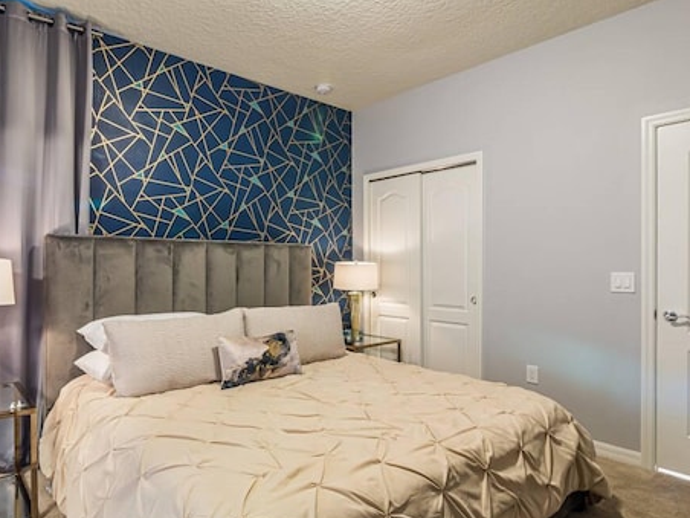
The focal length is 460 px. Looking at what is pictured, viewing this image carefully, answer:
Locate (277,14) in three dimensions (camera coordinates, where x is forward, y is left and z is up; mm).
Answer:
(2711, 408, 1423)

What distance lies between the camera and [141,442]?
1.49m

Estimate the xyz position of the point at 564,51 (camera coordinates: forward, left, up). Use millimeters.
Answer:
(3198, -1401, 1341)

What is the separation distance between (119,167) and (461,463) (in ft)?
8.60

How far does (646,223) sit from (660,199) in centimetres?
15

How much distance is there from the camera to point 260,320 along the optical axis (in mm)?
2702

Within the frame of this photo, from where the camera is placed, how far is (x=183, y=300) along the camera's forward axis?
291cm

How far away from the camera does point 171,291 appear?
112 inches

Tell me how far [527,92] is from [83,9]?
2883 mm

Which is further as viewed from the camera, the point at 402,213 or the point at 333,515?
the point at 402,213

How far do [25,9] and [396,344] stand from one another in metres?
3.50

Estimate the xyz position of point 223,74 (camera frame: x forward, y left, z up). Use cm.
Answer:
(345, 93, 139)

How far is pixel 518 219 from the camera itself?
3386 mm

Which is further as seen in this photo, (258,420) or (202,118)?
(202,118)

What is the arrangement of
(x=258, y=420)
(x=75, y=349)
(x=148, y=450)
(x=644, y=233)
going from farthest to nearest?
(x=644, y=233) → (x=75, y=349) → (x=258, y=420) → (x=148, y=450)

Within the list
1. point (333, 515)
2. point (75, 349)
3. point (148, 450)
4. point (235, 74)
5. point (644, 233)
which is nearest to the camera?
point (333, 515)

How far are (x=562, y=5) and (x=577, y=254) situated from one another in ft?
4.84

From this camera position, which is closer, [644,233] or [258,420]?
[258,420]

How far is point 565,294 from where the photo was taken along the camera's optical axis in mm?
3175

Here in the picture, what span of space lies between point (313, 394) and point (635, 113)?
8.20 feet

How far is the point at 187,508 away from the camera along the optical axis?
45.2 inches

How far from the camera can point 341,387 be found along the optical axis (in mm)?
2265

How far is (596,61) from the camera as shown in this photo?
3.07m
